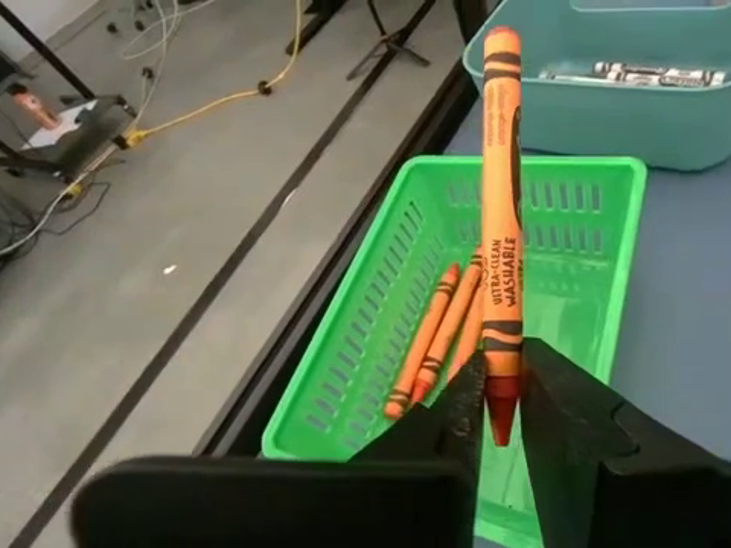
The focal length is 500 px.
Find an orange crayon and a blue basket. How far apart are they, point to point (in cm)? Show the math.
Orange crayon: pixel (410, 366), depth ~ 23.0 cm
Blue basket: pixel (673, 127), depth ~ 23.3 cm
Difference across the image ~ 16.8 cm
Depth difference = 23.3 - 23.0 = 0.3 cm
Total distance = sqrt(difference across the image**2 + depth difference**2) = sqrt(16.8**2 + 0.3**2) = 16.8 cm
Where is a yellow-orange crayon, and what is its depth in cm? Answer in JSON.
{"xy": [451, 318], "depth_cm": 24.0}
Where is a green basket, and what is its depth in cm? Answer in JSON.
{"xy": [582, 191], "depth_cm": 21.8}
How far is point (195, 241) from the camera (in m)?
1.784
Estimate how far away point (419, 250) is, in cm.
25.0
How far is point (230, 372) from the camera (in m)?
1.368
